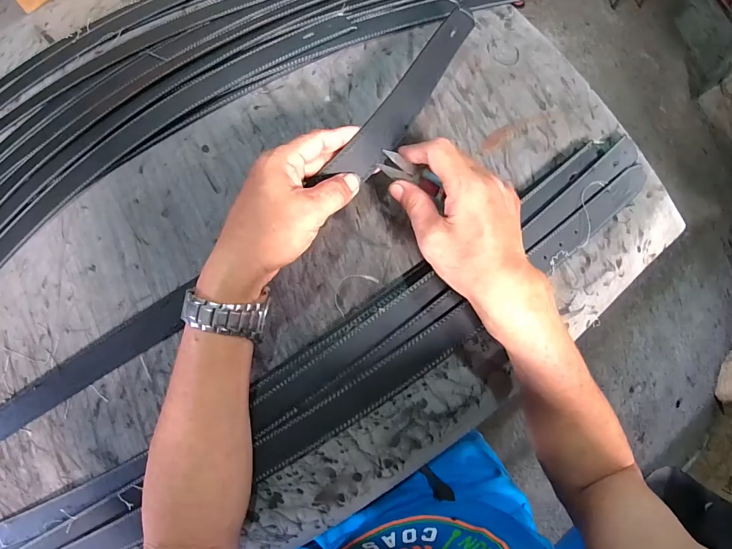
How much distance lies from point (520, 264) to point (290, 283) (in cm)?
19.5

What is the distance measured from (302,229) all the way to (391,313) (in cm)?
11.8

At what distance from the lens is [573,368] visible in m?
0.293

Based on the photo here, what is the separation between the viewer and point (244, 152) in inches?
14.87

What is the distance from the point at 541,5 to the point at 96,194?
70.33 inches

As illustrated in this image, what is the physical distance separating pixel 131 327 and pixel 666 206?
609 mm

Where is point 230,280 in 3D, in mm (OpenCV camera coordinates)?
(-90, 4, 264)

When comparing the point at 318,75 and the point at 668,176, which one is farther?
the point at 668,176

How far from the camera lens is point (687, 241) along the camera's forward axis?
121.4cm

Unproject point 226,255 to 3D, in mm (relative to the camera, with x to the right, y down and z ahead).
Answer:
(-92, -13, 263)

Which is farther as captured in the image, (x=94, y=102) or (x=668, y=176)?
(x=668, y=176)

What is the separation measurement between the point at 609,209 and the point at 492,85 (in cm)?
18.8

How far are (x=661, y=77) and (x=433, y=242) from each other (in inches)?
74.95

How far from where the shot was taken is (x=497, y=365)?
363mm

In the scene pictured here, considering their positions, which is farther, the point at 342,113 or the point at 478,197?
the point at 342,113

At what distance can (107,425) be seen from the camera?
32.1 cm

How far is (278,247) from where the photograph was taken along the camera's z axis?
272 mm

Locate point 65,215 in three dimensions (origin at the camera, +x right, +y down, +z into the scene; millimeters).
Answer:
(-317, -62, 348)

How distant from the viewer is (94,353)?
1.087ft

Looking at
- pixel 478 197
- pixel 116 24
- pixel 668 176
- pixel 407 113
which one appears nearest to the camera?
pixel 478 197

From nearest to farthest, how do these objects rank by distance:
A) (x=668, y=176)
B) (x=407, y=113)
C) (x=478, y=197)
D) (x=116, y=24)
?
(x=478, y=197)
(x=407, y=113)
(x=116, y=24)
(x=668, y=176)

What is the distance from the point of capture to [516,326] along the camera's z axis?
28.0 cm

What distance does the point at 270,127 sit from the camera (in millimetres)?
385
